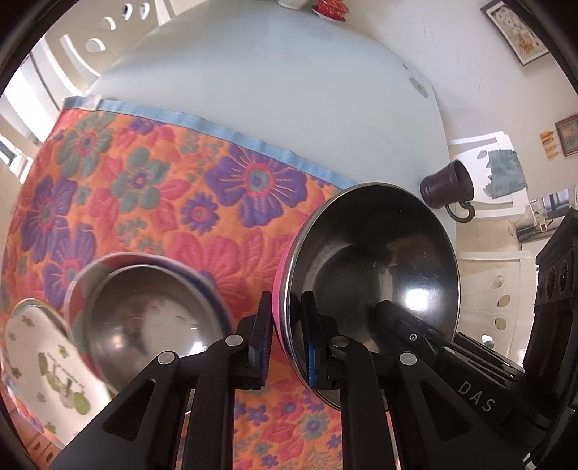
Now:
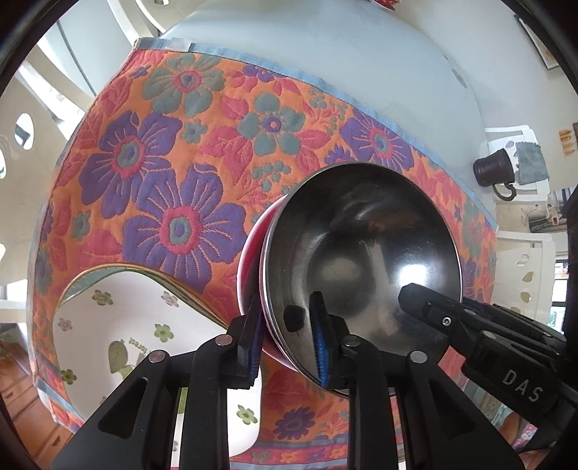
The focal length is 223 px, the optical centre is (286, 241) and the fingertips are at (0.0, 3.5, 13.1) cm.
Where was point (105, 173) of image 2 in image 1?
[35, 228]
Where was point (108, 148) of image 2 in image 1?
[36, 207]
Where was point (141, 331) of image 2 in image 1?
[52, 348]
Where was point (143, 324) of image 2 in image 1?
[52, 343]
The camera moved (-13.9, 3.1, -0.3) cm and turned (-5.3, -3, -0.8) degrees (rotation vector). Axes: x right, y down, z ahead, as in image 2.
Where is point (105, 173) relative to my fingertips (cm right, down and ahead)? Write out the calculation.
Match in image 1: (35, 228)
Lens distortion: too large to triangulate
Estimated depth: about 15.3 cm
Right of the camera: about -17.4 cm
Down from the camera: about -6.5 cm
Offset = (right, down, depth) - fingertips = (-17.4, -6.5, 15.3) - (0.0, 3.5, 13.1) = (-17.4, -10.0, 2.2) cm
Between the fingers? no
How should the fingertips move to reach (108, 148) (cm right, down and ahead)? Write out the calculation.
Match in image 1: (36, 207)
Lens distortion: too large to triangulate
Estimated depth: about 15.3 cm
Right of the camera: about -17.7 cm
Down from the camera: about -9.2 cm
Offset = (right, down, depth) - fingertips = (-17.7, -9.2, 15.3) - (0.0, 3.5, 13.1) = (-17.7, -12.7, 2.2) cm
Between the fingers? no
